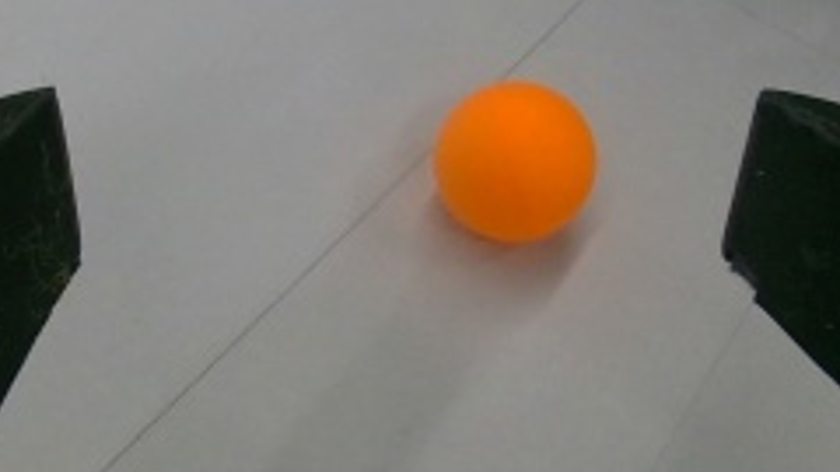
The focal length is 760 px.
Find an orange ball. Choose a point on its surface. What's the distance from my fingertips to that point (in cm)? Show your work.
Where the fingertips would meet: at (386, 159), depth ≈ 10.8 cm
Orange ball: at (516, 148), depth ≈ 17.6 cm
Forward = object depth - fingertip depth = 17.6 - 10.8 = 6.8 cm
Right of the fingertips ≈ 3.3 cm
Down from the fingertips ≈ -0.6 cm
Total distance = sqrt(forward^2 + right^2 + down^2) = sqrt(6.8^2 + 3.3^2 + (-0.6)^2) = 7.6 cm
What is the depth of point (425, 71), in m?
0.235
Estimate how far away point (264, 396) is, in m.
0.176
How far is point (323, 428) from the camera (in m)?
0.172
